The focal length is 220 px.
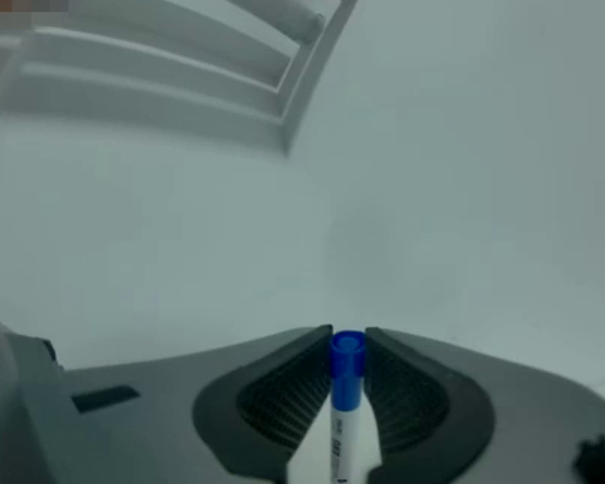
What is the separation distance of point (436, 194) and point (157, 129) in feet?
2.508

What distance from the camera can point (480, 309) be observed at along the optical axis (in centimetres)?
35.5

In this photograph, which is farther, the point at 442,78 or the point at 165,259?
the point at 165,259

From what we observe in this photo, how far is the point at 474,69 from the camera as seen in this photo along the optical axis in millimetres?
302

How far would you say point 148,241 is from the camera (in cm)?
51.5

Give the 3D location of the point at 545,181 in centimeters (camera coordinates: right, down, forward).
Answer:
(41.3, -9.3, 24.0)

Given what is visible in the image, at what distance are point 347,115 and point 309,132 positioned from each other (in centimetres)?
17.4

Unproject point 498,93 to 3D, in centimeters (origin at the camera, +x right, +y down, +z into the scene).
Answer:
(37.2, -28.7, 27.6)

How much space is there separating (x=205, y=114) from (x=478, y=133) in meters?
0.797

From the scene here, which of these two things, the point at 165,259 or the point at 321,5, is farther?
the point at 321,5

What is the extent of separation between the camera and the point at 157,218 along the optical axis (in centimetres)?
53.8

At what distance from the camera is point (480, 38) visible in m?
0.271

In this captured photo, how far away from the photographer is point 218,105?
72.0 centimetres

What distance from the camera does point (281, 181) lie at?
31.96 inches

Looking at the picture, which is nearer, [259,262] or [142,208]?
[142,208]

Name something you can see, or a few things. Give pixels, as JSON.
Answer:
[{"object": "pen", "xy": [342, 416]}]

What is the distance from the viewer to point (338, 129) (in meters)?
0.623

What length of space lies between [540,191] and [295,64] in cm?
98.0
